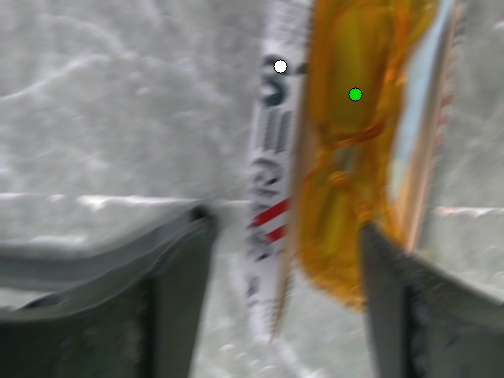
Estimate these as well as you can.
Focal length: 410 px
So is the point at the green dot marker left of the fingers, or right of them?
right
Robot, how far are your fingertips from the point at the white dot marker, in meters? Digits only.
0.058
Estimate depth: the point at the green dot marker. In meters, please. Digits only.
0.183
